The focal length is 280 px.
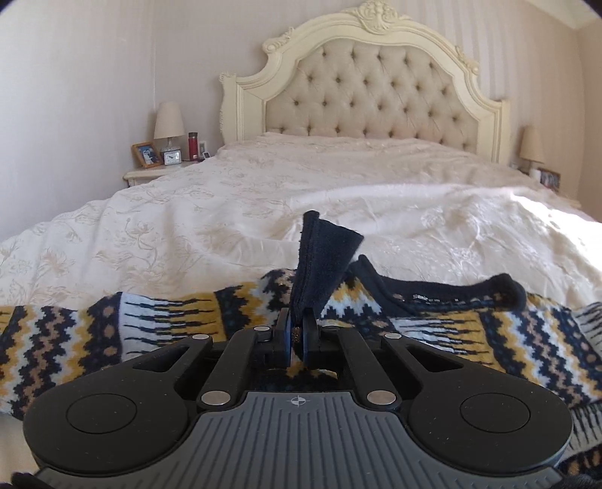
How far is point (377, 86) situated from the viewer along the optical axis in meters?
1.360

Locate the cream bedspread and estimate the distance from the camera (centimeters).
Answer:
[263,210], 51.1 centimeters

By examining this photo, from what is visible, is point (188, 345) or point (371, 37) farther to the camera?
point (371, 37)

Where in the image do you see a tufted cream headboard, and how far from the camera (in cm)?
(369, 98), 139.6 cm

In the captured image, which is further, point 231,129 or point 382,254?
point 231,129

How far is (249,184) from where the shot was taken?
712mm

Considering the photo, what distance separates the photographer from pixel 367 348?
8.6 centimetres

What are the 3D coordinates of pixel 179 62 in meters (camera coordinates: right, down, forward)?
(-0.805, -1.283, 1.445)

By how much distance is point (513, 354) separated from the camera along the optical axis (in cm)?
17.1

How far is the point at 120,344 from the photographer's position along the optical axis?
16.8 centimetres

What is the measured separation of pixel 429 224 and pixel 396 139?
95.0 centimetres

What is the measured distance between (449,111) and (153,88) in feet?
6.398

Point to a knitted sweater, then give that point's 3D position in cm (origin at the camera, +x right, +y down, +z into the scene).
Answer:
[470, 327], at (14.7, 6.4, 20.4)

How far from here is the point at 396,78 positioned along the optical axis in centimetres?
132.4

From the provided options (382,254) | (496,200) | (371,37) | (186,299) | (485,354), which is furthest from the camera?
(371,37)

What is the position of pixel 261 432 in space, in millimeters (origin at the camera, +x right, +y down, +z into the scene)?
(-8, 37, 50)

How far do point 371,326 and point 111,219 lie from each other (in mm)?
445

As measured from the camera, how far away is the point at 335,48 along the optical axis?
129.4 cm

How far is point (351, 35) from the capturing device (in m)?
1.247

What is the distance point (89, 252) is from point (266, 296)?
26.6 centimetres

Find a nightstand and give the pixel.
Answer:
(158,171)
